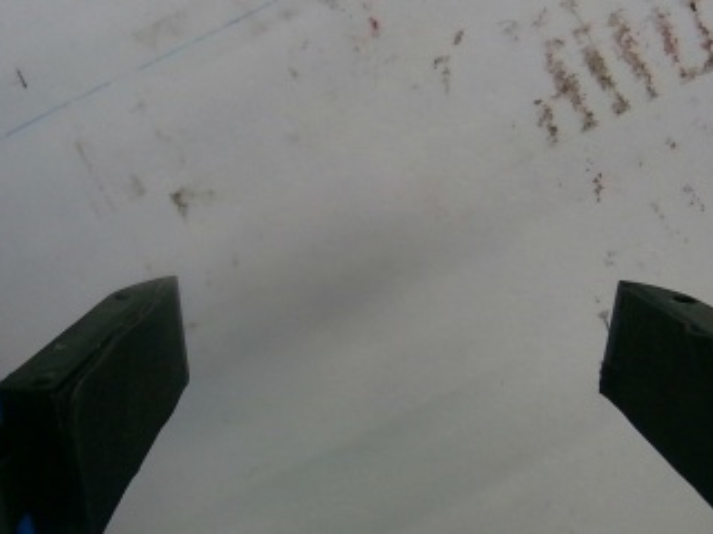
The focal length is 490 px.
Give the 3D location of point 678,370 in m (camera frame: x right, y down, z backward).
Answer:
(0.051, 0.016, -0.077)

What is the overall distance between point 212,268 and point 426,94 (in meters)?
0.087

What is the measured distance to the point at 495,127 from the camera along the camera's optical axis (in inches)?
6.05

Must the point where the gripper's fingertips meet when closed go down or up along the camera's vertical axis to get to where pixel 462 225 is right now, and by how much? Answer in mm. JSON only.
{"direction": "up", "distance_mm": 21}

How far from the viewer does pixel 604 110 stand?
0.510 feet

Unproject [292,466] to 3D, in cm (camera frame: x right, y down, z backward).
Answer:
(-2.2, 6.8, -16.4)

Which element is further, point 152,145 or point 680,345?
point 152,145

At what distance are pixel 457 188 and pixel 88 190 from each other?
11.6 centimetres

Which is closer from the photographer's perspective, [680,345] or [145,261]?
[680,345]

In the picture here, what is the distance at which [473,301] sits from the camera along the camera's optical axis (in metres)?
0.161

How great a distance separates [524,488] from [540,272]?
0.252 feet

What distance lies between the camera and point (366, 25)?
0.147m

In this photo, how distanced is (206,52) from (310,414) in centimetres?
12.0

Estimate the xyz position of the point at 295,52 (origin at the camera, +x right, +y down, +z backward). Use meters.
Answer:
(-0.019, -0.065, -0.146)

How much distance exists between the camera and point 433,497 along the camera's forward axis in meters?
0.169

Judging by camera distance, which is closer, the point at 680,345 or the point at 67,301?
the point at 680,345

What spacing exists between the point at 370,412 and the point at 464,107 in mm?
104

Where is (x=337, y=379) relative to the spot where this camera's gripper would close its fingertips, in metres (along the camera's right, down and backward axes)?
(-0.013, 0.030, -0.047)

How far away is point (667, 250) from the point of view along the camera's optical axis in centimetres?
16.3

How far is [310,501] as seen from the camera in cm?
16.6

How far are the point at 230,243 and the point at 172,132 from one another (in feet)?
0.126

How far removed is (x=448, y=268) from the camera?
0.520ft

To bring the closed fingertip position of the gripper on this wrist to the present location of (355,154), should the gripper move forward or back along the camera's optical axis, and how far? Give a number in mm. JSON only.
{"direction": "forward", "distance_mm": 38}

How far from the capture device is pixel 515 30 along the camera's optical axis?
0.492ft

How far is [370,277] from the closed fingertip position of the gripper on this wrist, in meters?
0.044
